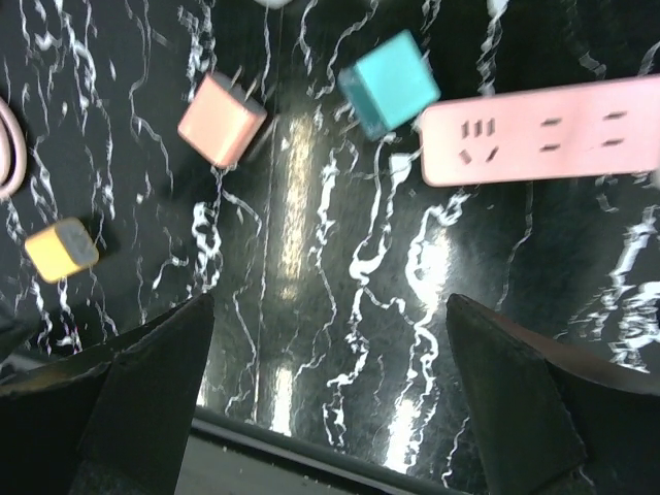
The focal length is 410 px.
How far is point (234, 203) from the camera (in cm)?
30.2
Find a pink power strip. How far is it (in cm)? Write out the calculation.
Position in the image: (585, 129)
Edge pixels: (538, 91), (544, 178)
Size in the image = √((544 - 538)² + (178 - 91)²) = 87 px
Real size ≈ 4.4 cm
Distance = focal length × real size / size in the image = 410 × 4.4 / 87 = 20.7 cm
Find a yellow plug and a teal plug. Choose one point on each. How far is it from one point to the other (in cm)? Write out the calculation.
Yellow plug: pixel (63, 250), depth ≈ 33.2 cm
Teal plug: pixel (390, 85), depth ≈ 21.9 cm
Offset across the image ≈ 27.0 cm
Depth offset = 33.2 - 21.9 = 11.3 cm
Total distance = √(offset across the image² + depth offset²) = √(27.0² + 11.3²) = 29.3 cm
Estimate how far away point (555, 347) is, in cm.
9.4
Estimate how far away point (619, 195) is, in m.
0.229
